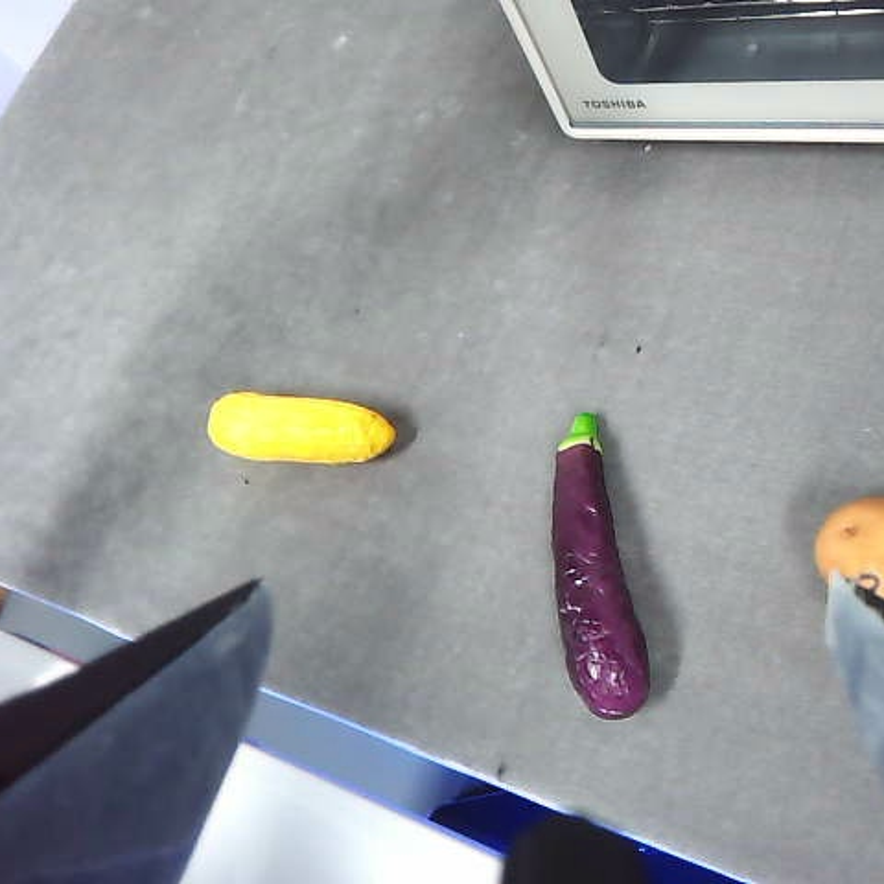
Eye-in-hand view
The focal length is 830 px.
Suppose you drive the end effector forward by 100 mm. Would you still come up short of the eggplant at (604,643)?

yes

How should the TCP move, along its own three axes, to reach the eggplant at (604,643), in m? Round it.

0.02 m to the right; 0.16 m down; 0.22 m forward

